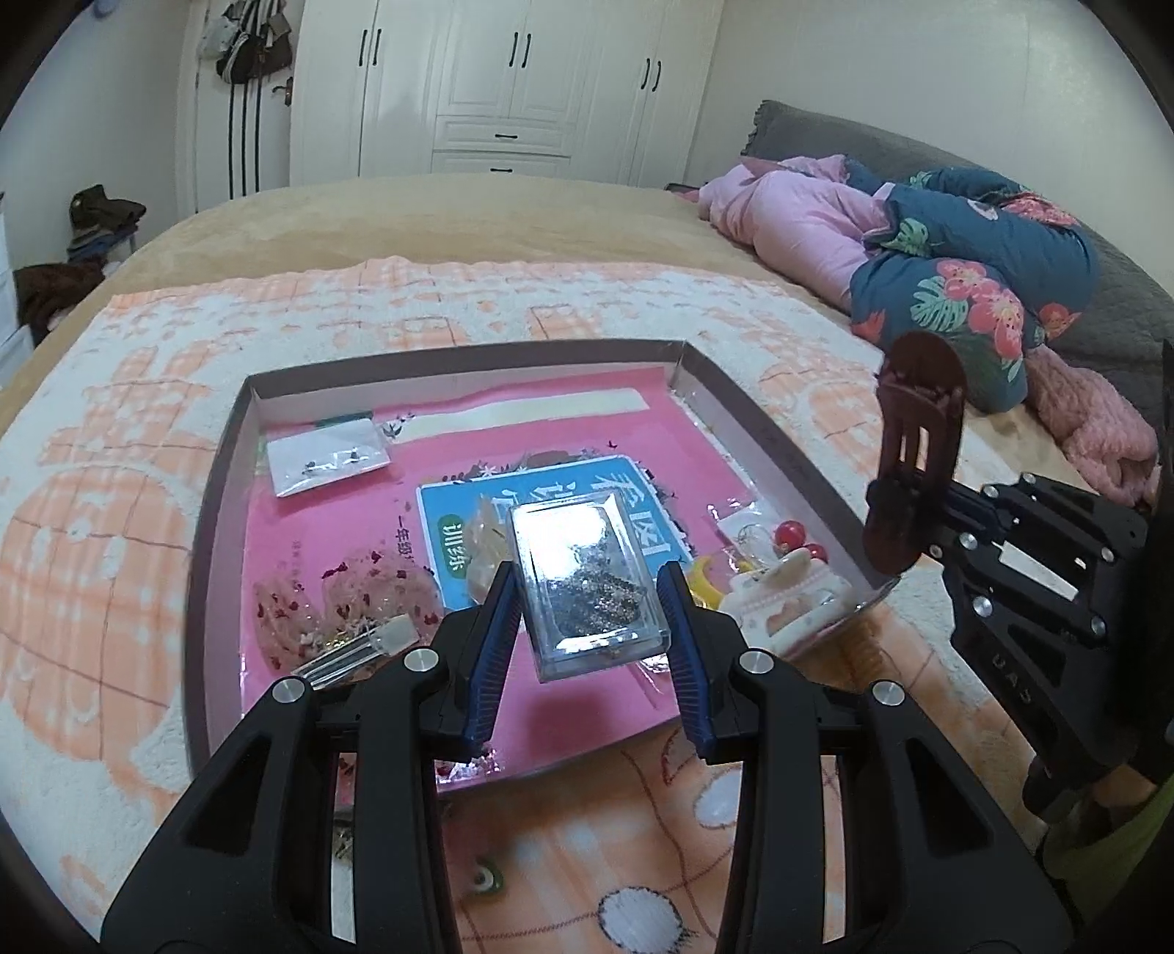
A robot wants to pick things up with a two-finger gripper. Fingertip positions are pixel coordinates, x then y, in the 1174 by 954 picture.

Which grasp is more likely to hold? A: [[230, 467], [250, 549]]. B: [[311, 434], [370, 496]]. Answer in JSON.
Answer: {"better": "B", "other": "misses"}

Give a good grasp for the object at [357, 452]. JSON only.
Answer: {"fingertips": [[316, 426], [351, 513]]}

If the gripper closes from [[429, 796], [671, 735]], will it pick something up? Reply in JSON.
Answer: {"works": true}

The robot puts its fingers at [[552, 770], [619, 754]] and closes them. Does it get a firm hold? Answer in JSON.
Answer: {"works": false, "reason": "too_narrow"}

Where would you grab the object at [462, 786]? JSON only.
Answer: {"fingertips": [[544, 739], [572, 805]]}

